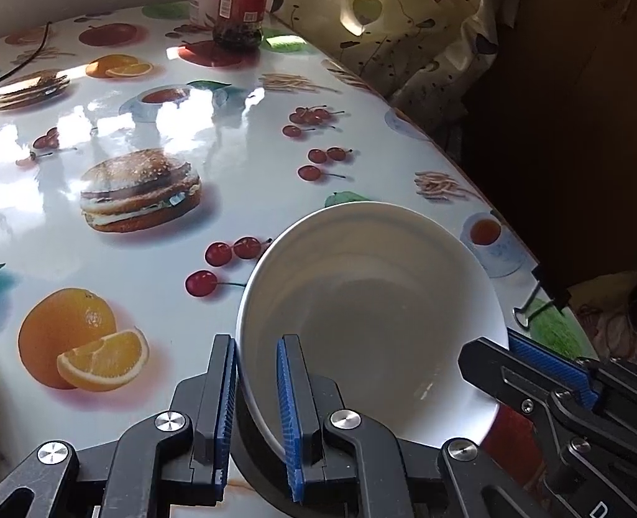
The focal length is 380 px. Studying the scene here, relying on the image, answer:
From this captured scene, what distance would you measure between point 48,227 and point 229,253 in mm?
131

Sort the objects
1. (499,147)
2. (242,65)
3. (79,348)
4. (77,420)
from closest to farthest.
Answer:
1. (77,420)
2. (79,348)
3. (242,65)
4. (499,147)

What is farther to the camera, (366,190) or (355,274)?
(366,190)

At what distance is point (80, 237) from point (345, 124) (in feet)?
0.90

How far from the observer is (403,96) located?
1.976 feet

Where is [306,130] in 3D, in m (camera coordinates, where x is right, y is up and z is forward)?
(-0.009, 0.123, 0.352)

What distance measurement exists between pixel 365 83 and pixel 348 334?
38.7cm

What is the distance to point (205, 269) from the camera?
23.7 cm

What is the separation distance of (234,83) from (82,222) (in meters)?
0.23

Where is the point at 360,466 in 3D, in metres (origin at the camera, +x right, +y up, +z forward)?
(0.010, -0.041, 0.067)

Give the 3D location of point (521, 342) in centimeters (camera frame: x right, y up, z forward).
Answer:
(8.9, -3.6, 14.6)

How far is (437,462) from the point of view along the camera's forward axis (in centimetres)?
7.2

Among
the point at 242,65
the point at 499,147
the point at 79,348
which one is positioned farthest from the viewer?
the point at 499,147

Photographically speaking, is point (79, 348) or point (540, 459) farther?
point (540, 459)

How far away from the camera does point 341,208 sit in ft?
0.49

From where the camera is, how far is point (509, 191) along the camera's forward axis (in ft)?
3.14

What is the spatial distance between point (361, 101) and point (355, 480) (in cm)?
40.9

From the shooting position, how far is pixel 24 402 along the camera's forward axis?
0.15 meters

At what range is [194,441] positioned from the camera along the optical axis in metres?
0.07

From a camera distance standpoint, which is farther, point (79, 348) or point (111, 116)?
point (111, 116)

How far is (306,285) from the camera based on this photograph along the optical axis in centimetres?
15.0

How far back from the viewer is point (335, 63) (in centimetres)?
46.1

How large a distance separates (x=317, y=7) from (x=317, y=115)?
31.2 cm
